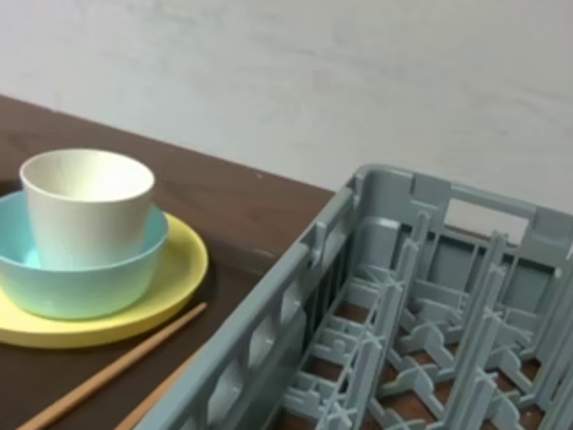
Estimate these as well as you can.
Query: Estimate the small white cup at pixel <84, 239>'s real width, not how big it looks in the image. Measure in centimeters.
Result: 6.7 cm
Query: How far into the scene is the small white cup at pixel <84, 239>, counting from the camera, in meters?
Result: 0.339 m
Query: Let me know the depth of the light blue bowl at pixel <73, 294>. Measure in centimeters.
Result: 34.7 cm
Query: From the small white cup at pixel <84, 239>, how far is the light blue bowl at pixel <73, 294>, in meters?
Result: 0.035 m
